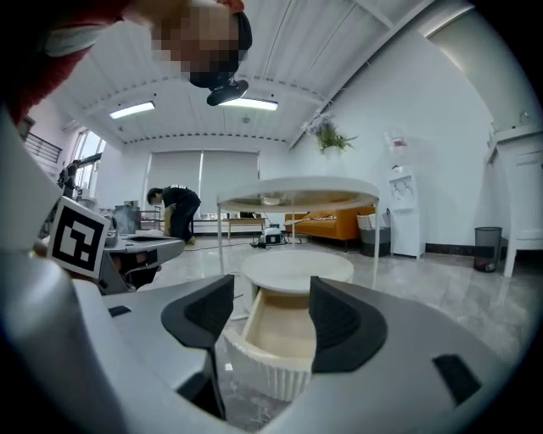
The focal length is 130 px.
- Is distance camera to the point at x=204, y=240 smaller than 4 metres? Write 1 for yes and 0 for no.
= 1
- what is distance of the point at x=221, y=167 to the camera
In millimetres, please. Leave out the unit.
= 3225
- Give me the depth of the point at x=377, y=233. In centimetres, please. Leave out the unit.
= 32.4
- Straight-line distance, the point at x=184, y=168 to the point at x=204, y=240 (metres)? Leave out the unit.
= 2.188
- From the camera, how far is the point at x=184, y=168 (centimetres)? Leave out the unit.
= 299.8
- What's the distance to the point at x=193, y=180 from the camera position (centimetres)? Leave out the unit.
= 305.8
